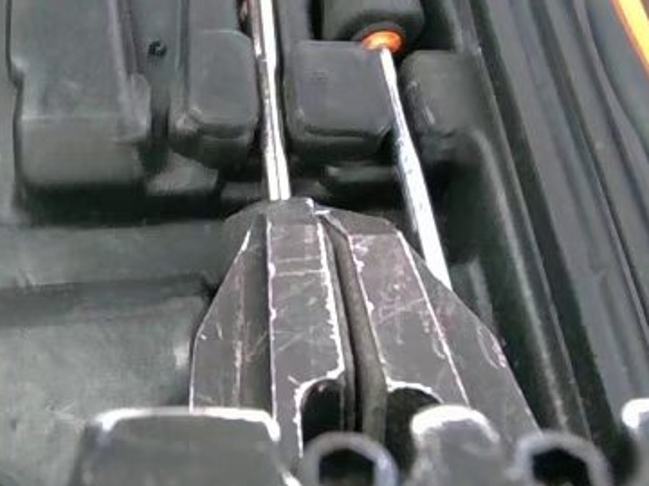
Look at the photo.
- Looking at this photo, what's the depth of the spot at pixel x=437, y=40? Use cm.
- 13.9 centimeters
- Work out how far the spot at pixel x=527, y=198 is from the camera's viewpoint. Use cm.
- 12.4 centimeters
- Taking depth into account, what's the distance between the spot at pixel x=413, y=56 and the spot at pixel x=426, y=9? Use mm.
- 14 millimeters
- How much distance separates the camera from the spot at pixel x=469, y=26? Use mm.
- 137 millimeters
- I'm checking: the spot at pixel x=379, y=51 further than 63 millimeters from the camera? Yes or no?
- yes
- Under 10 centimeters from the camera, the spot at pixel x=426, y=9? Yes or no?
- no
